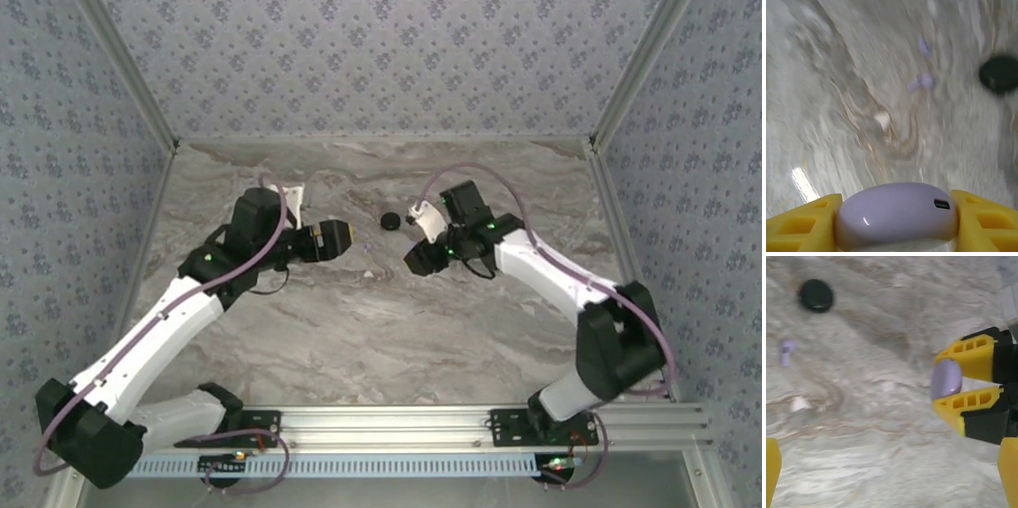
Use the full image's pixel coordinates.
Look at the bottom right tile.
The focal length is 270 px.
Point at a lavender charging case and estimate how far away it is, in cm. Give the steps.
Position in the image: (945, 379)
Endpoints: (932, 379), (962, 379)
Size in pixels = 962 - 932 = 30 px
Real size ≈ 3.0 cm
Distance from the camera = focal length × real size / size in pixels = 270 × 3.0 / 30 = 27.0 cm
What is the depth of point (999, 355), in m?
0.252
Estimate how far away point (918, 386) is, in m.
0.431
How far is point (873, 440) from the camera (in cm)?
35.9
